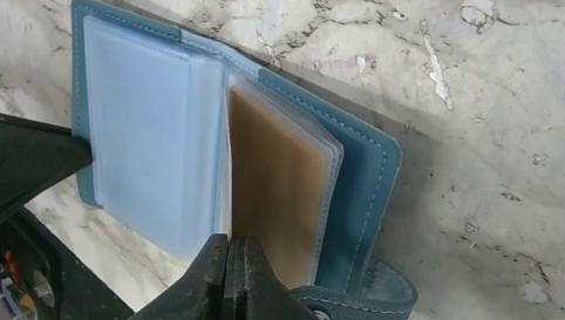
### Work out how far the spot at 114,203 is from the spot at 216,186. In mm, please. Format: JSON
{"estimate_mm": 67}

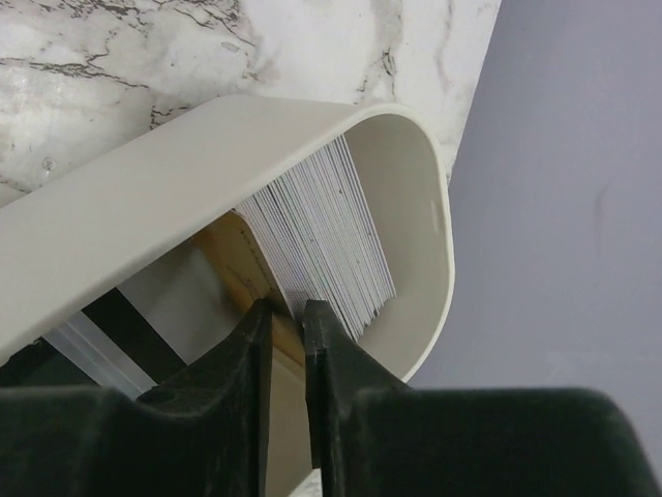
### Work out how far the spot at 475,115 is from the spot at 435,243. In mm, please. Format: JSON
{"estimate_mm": 196}

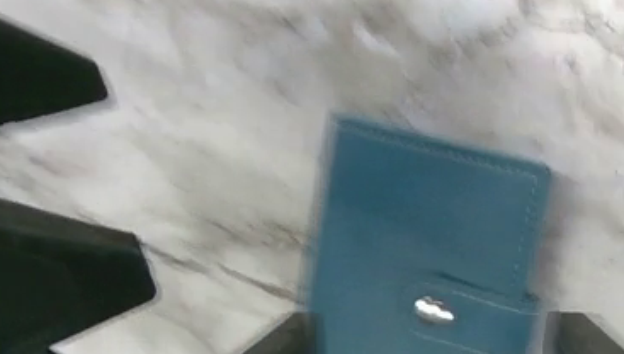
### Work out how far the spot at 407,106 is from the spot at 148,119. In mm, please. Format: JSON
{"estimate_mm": 110}

